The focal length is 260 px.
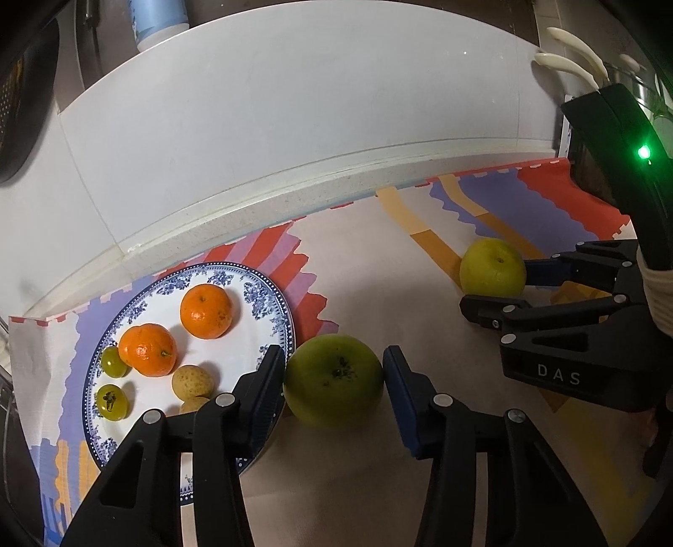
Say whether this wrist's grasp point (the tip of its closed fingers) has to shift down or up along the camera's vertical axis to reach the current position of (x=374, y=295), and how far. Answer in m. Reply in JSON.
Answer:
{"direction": "up", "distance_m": 0.028}

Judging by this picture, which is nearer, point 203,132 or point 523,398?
point 523,398

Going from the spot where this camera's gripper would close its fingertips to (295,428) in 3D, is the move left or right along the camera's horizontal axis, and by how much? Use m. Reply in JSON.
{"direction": "left", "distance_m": 0.021}

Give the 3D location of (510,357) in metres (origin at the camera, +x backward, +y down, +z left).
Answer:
(-0.084, 0.029, -0.071)

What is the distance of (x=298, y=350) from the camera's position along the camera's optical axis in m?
0.116

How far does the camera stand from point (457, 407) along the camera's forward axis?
6.7 centimetres

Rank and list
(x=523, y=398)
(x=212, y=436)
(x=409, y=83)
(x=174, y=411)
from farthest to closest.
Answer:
(x=409, y=83) → (x=174, y=411) → (x=523, y=398) → (x=212, y=436)

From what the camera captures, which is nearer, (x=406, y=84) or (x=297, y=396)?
(x=297, y=396)

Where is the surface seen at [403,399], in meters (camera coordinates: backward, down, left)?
(-0.079, 0.038, -0.024)

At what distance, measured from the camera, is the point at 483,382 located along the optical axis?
128mm

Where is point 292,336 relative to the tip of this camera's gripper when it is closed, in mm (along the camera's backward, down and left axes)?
(-29, -3, 26)

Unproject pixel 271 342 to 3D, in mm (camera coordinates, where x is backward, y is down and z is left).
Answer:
(-162, 36, 40)

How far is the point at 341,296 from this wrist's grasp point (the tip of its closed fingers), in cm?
7.0

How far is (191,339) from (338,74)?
277mm

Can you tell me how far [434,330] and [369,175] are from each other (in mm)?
184

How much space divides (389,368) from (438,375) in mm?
58

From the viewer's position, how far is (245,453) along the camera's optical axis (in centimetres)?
6.1

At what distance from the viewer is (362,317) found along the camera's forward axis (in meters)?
0.178

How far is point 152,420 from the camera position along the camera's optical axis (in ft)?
0.188

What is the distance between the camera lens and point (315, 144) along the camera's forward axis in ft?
0.781

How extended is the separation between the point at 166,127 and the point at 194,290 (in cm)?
16.5

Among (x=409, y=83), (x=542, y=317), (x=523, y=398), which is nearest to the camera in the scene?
(x=542, y=317)

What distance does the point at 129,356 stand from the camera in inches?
5.66

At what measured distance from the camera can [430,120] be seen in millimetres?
247

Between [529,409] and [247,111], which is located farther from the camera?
[247,111]

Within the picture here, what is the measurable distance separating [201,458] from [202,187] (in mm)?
255

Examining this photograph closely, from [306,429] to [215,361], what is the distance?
83 millimetres
